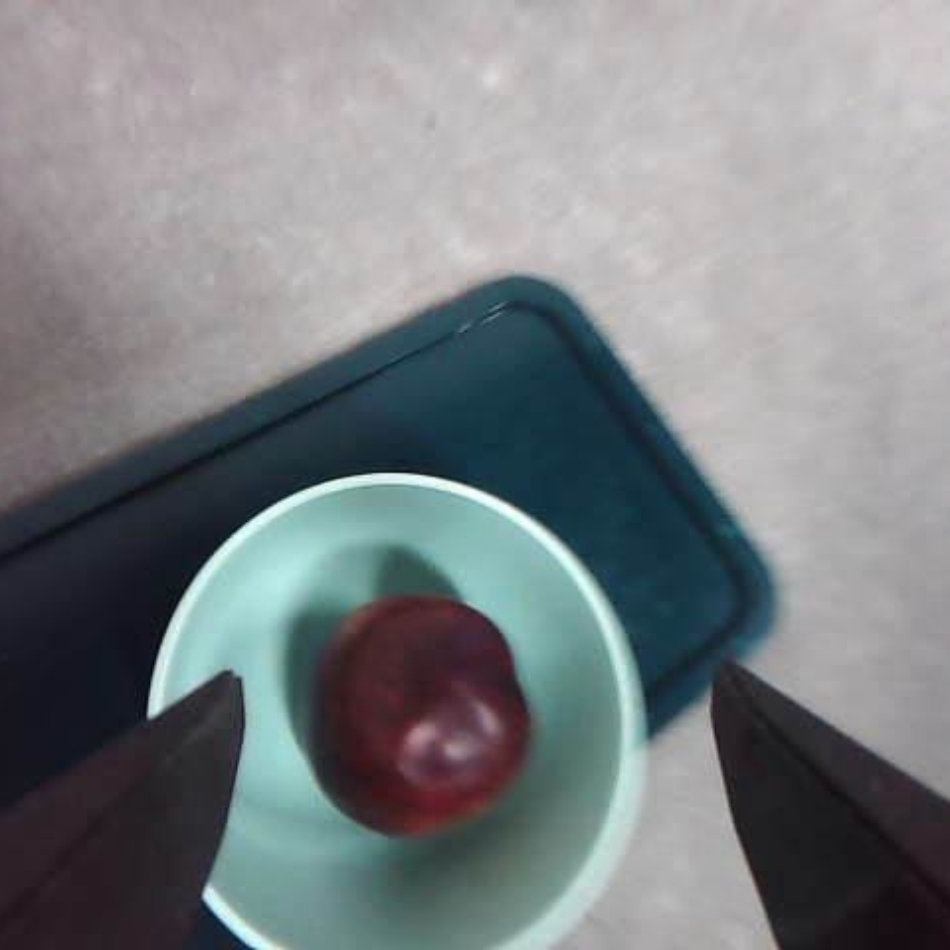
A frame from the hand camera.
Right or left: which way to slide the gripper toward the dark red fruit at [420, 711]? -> Left!
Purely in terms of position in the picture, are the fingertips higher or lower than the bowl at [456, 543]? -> In the picture, the fingertips appear lower than the bowl at [456, 543].
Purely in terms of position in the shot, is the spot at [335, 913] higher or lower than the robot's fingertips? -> In the shot, the spot at [335, 913] appears lower than the robot's fingertips.
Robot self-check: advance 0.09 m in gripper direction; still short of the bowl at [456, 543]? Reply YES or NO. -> YES.
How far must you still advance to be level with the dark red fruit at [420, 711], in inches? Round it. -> The dark red fruit at [420, 711] is 3 in ahead.
